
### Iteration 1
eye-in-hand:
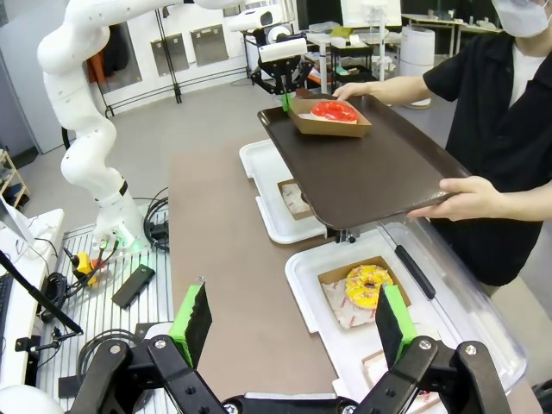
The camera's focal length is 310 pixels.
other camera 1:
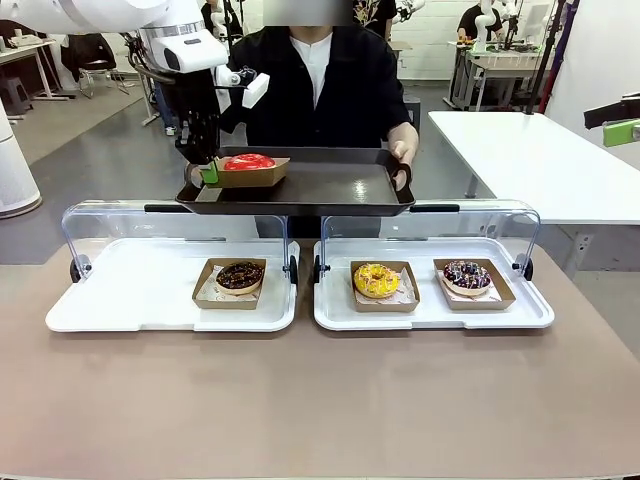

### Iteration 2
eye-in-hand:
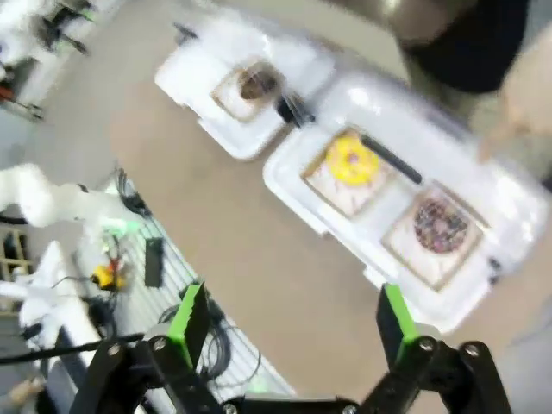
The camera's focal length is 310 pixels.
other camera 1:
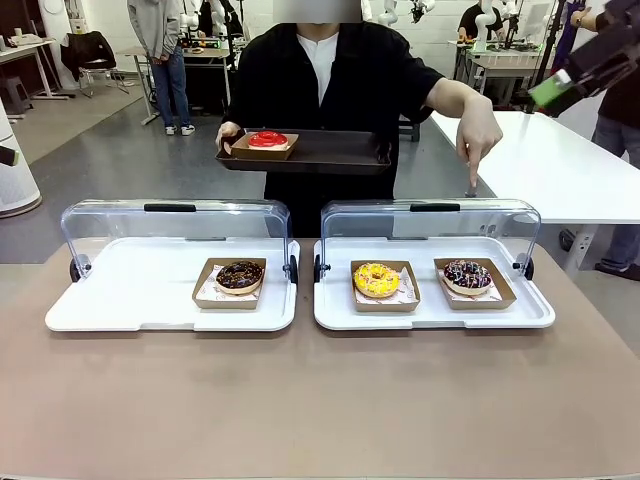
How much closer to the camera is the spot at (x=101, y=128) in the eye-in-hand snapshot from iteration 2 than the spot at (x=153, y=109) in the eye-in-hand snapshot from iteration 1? 153.5 cm
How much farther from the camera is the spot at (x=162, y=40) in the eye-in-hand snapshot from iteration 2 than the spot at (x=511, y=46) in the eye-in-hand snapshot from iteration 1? 185.9 cm
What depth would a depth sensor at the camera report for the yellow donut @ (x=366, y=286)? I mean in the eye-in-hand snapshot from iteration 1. roughly 57.6 cm
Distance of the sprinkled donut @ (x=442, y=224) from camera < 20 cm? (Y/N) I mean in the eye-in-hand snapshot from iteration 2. N
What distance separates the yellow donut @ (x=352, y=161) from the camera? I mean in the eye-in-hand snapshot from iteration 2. roughly 53.9 cm
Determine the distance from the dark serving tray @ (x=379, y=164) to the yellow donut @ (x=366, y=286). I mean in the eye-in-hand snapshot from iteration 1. roughly 23.3 cm
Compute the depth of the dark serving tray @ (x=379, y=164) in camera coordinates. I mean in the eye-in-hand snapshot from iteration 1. roughly 52.9 cm
